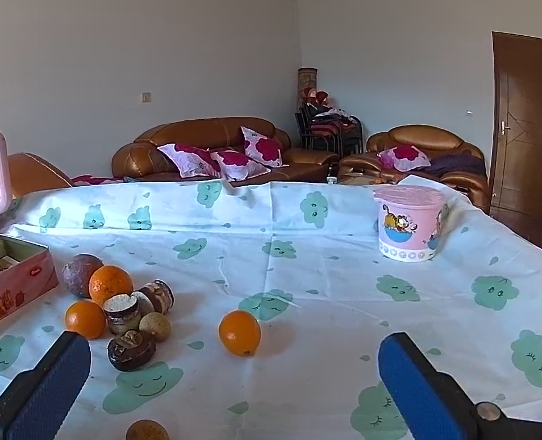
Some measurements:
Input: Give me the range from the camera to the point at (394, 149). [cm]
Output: 346 cm
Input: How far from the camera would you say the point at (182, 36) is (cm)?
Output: 297 cm
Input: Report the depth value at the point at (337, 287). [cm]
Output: 38 cm
